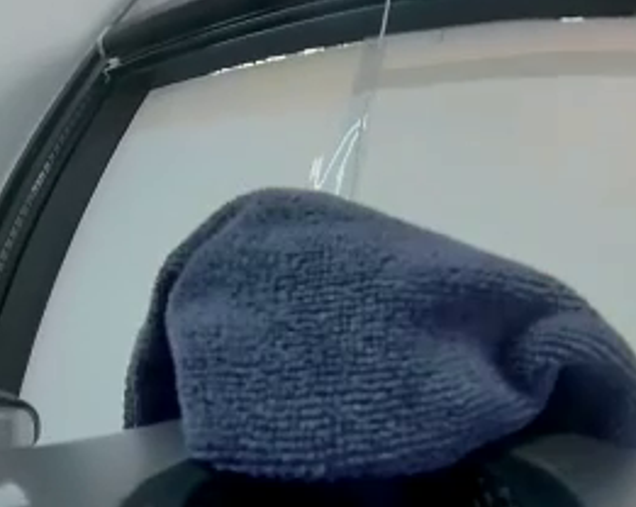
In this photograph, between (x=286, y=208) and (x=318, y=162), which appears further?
(x=318, y=162)

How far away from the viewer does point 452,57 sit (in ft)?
1.101

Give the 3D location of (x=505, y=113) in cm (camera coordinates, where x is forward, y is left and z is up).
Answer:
(28.7, -16.5, 12.4)

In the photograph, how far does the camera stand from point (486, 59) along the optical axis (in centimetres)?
31.8

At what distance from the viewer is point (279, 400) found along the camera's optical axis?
59 mm

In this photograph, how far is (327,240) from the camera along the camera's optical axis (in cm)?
6.9

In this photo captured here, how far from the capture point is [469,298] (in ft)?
0.210

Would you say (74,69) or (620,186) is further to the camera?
(74,69)

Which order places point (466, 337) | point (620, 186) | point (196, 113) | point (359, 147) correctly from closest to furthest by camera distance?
1. point (466, 337)
2. point (620, 186)
3. point (359, 147)
4. point (196, 113)

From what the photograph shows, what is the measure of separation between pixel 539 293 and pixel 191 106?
0.523 m

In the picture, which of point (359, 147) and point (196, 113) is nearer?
point (359, 147)

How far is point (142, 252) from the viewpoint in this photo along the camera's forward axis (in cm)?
40.2

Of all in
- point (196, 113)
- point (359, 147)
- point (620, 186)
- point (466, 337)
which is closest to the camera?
point (466, 337)

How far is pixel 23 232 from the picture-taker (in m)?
0.418

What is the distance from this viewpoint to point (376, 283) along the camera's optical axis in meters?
0.064

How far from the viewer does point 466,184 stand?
27.6cm

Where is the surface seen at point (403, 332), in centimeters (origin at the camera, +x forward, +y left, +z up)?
(6.1, -1.4, -1.4)

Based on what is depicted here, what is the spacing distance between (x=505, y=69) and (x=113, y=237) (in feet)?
1.587

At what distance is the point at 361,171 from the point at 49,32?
57.5 centimetres

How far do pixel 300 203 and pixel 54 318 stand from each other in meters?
0.493

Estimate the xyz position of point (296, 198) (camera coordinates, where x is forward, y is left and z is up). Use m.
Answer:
(0.077, 0.005, 0.011)

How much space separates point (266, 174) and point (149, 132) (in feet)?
0.835

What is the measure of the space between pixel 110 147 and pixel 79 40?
0.720ft
